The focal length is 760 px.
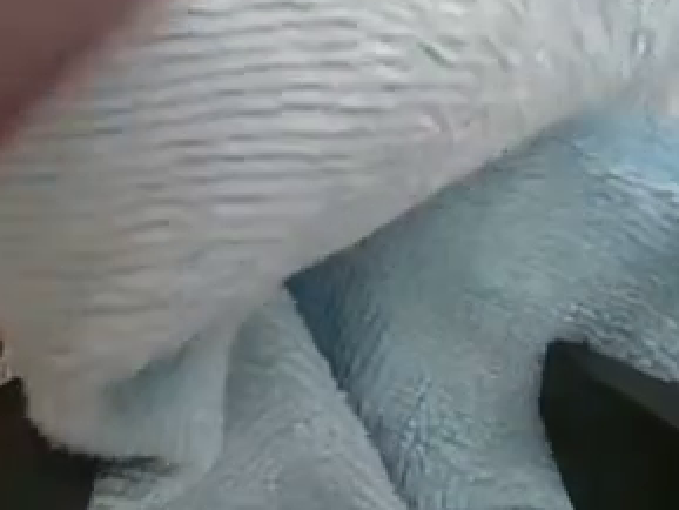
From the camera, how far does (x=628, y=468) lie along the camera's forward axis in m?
0.089

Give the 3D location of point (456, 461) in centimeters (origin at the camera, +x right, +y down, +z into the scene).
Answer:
(1.6, 2.8, 10.8)

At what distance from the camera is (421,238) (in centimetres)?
10.7

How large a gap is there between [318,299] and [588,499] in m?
0.042

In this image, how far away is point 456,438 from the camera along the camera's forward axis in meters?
0.108

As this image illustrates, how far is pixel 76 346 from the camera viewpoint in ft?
0.261

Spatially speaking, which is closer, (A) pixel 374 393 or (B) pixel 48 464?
(B) pixel 48 464

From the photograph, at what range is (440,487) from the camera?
0.354 ft

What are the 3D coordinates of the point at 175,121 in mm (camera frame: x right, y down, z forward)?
(-16, -13, 73)

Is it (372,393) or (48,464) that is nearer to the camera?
(48,464)

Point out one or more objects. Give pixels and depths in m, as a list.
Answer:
- loose teal towel (480,497): 0.108 m

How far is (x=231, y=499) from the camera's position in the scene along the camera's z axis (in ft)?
0.336

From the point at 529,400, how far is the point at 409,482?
20 millimetres

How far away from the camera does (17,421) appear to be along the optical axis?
7.7 cm

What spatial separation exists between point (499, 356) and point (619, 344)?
15mm

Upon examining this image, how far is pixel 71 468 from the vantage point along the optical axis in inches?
3.63
